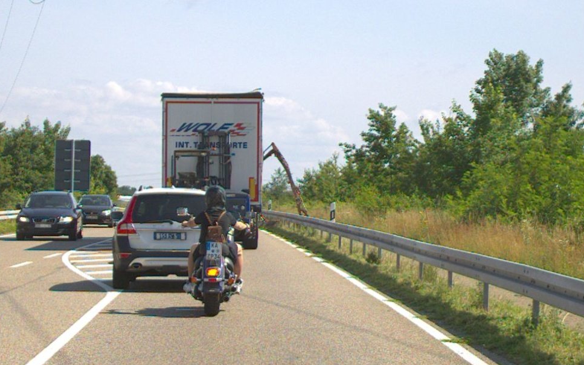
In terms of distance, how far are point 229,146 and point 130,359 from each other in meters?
34.2

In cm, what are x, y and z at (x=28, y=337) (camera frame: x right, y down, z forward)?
(-267, 155, 2084)

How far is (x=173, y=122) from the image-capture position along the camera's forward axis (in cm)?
5258

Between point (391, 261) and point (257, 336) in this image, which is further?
point (391, 261)

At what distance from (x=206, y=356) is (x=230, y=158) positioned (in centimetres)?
3388

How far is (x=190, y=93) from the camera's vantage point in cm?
5271

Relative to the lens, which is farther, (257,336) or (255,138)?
(255,138)

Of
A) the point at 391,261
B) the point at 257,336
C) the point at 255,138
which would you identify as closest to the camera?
the point at 257,336

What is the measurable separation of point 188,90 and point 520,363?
1376 inches

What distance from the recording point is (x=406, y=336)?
70.6ft

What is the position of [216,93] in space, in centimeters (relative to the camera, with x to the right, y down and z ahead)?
(-192, -225, 5268)

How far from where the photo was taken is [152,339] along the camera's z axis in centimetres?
2092

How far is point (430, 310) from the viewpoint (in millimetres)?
26426

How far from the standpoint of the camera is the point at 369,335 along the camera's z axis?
21821mm

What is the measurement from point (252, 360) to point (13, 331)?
13.6 ft

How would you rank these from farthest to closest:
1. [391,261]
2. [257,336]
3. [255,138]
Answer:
[255,138]
[391,261]
[257,336]

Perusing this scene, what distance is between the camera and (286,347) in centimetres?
2002

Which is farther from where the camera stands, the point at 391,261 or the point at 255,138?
the point at 255,138

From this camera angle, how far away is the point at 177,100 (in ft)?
173

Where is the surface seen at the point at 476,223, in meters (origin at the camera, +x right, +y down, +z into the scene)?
(4.79, 1.06, 53.90)

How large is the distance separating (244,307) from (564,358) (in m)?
9.22

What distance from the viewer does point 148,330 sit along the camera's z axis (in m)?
22.2

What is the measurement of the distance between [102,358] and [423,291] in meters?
12.4
